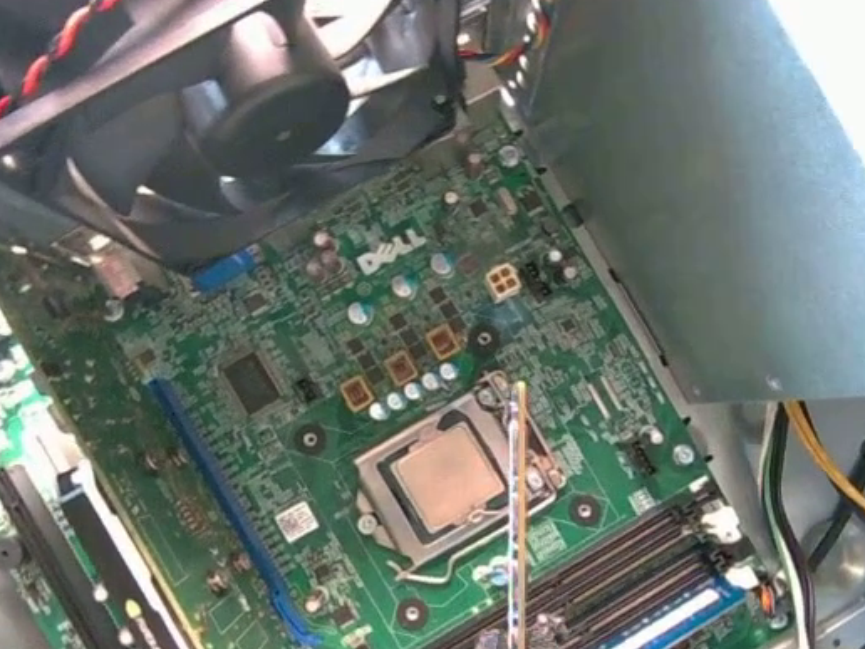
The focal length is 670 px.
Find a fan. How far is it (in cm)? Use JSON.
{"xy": [237, 106], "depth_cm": 13.7}
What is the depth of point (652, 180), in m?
0.191
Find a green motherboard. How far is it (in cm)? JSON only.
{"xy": [285, 411], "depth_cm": 24.8}
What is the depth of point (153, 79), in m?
0.115
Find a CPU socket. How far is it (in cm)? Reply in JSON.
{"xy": [431, 482], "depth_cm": 24.4}
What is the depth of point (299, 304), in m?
0.250
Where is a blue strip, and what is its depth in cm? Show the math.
Location: (163, 389)
Edge pixels: (158, 379), (309, 647)
Size in the image = sqrt((309 - 158)**2 + (647 - 379)**2) = 308 px
Physical size ~ 10.9 cm
Depth = focal length * physical size / size in the image = 670 * 10.9 / 308 = 23.7 cm
